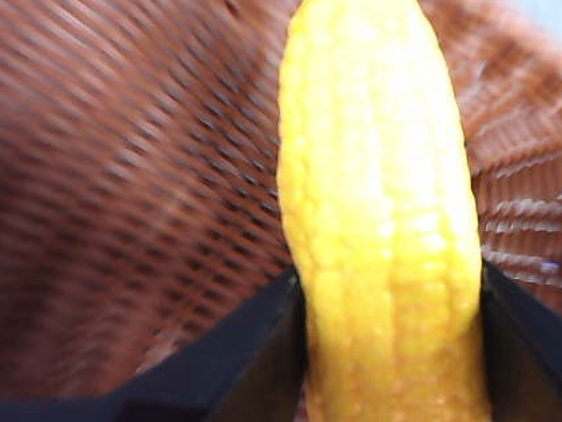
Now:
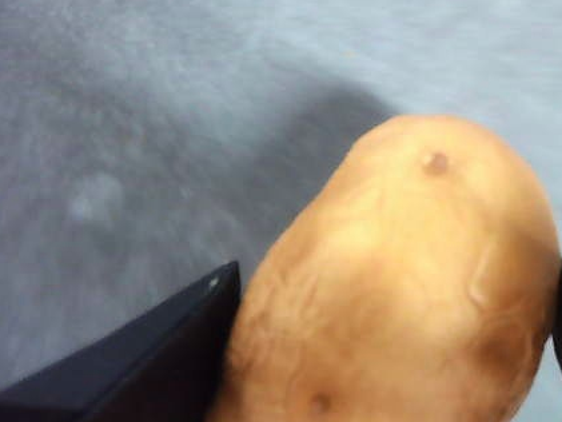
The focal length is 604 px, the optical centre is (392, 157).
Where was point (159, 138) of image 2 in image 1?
out of view
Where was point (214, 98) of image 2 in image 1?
out of view
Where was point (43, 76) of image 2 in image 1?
out of view
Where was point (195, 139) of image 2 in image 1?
out of view
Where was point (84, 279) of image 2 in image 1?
out of view
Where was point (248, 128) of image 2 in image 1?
out of view
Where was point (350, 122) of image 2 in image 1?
out of view
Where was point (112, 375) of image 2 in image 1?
on the gripper
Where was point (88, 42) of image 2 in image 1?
out of view
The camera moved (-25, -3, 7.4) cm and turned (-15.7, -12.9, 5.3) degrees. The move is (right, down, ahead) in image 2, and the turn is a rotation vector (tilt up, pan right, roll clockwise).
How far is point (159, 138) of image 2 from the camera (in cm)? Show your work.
In image 1: out of view, so can't triangulate
Depth by eye ≈ 18.9 cm
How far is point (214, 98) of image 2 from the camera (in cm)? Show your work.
In image 1: out of view, so can't triangulate
Depth by eye ≈ 19.2 cm
